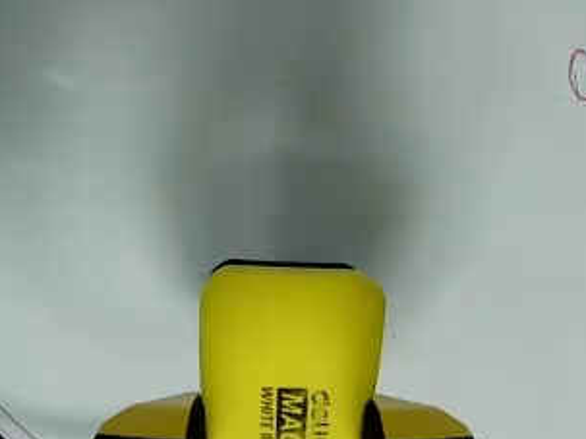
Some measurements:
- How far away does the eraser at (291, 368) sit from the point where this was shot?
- 0.092 m
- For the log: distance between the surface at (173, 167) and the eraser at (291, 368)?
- 0.106 m
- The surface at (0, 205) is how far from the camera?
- 0.160 m
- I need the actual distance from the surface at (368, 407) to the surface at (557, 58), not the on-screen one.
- 0.205 m
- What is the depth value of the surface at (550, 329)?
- 0.177 m
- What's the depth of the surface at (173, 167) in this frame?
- 0.166 m
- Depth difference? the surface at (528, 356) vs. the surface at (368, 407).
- 0.082 m
